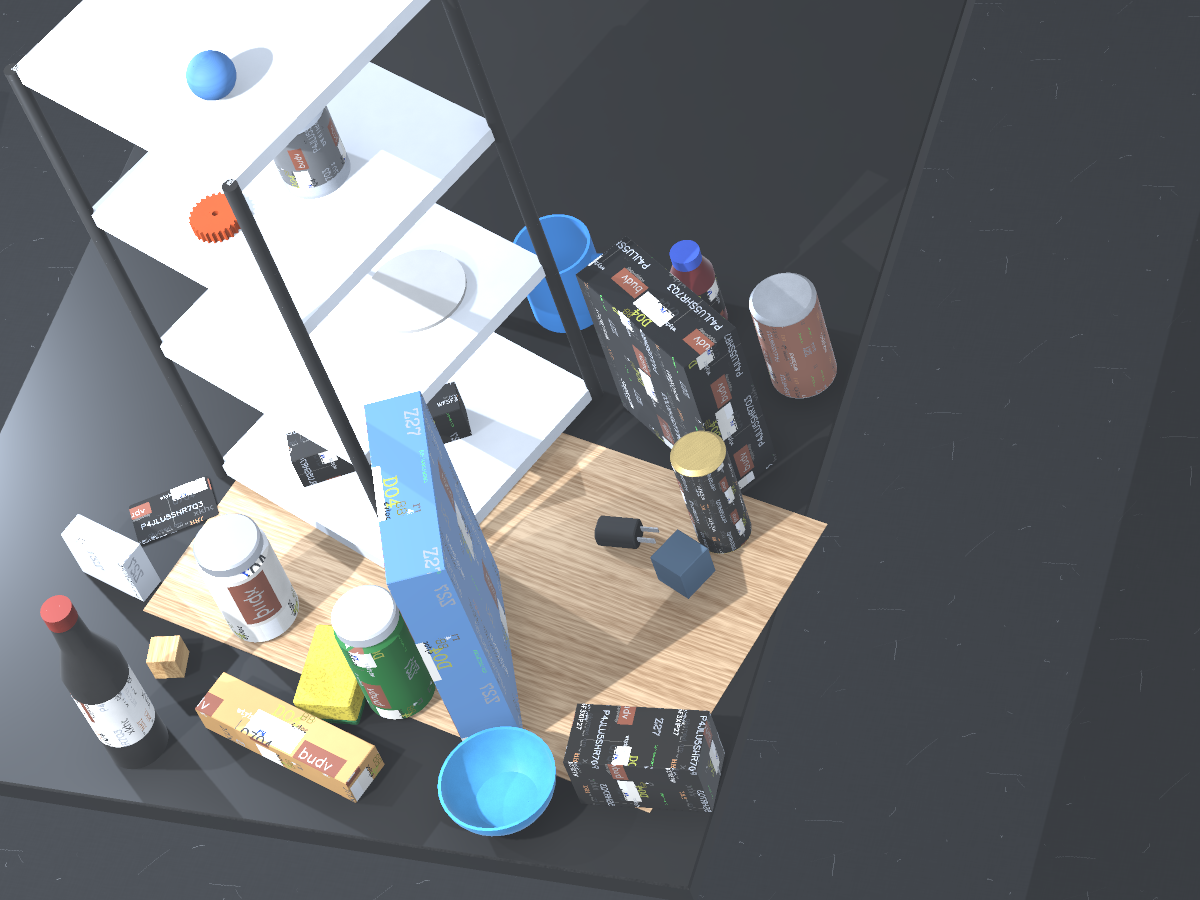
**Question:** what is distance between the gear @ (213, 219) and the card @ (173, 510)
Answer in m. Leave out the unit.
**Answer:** 0.46

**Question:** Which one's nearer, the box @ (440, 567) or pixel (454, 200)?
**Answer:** box @ (440, 567)

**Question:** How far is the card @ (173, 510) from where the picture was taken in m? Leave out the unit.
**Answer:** 3.54

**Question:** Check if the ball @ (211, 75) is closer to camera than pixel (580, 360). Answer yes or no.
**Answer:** yes

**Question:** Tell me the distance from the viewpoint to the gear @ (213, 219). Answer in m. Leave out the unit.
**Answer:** 3.18

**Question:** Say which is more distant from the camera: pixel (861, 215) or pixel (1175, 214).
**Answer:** pixel (1175, 214)

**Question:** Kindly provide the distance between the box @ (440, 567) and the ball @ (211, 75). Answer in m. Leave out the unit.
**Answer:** 0.47

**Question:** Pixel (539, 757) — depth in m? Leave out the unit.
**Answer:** 3.23

